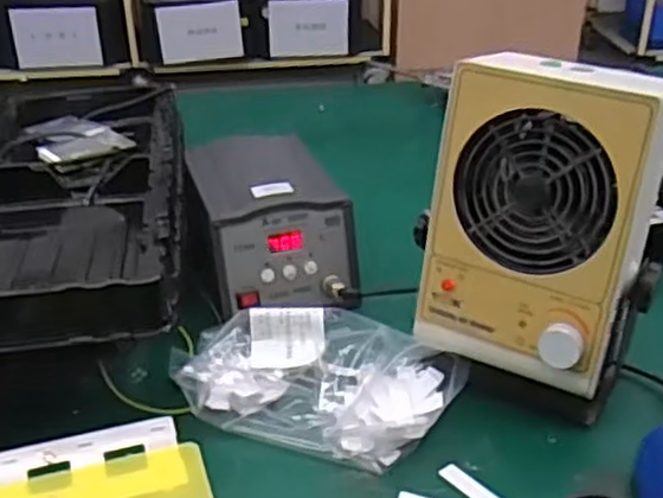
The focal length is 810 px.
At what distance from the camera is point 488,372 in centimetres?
61.0

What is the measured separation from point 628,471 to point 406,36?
7.778ft

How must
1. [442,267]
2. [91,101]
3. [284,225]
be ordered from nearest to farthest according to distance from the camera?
[442,267] → [284,225] → [91,101]

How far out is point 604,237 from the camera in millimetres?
532

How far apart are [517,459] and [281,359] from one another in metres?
0.196

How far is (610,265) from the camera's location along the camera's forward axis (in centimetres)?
53.2

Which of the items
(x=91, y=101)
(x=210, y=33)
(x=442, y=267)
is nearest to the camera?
(x=442, y=267)

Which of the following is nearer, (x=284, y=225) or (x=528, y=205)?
(x=528, y=205)

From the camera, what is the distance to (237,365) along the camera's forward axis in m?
0.638

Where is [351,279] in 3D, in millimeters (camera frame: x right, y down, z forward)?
(18, 27, 728)

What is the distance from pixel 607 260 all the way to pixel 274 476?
267 millimetres

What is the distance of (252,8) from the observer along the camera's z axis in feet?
8.658

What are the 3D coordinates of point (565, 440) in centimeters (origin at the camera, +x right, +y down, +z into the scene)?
(17.0, 13.9, 58.6)

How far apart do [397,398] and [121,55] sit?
7.631ft

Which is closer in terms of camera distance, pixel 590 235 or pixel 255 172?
pixel 590 235

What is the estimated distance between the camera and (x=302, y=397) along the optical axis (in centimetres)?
61.0

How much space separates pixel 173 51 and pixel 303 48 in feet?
1.397

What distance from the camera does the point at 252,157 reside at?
2.610 ft

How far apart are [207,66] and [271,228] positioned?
7.229 feet

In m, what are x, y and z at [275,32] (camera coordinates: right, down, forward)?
(-0.184, -0.709, 2.685)

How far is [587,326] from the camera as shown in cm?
54.8

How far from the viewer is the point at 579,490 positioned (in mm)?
550

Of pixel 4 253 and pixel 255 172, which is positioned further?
pixel 255 172
